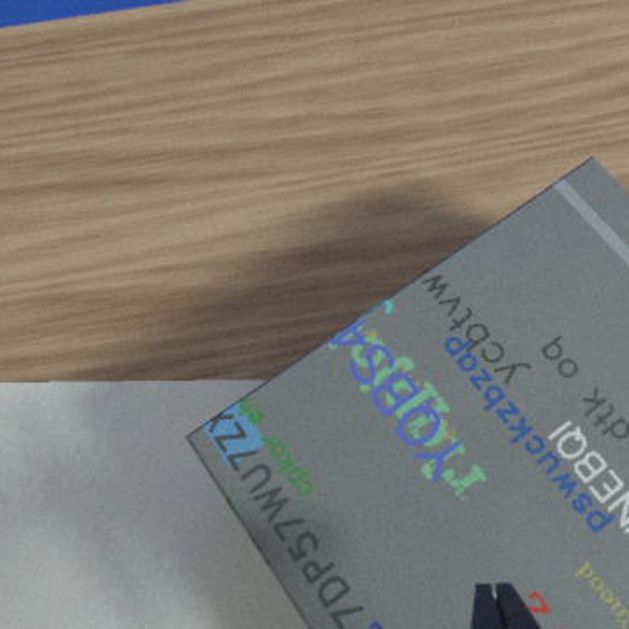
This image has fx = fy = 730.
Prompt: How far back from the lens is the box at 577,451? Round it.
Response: 5in

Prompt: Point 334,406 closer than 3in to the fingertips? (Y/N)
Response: Y

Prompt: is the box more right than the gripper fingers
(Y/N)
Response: Y

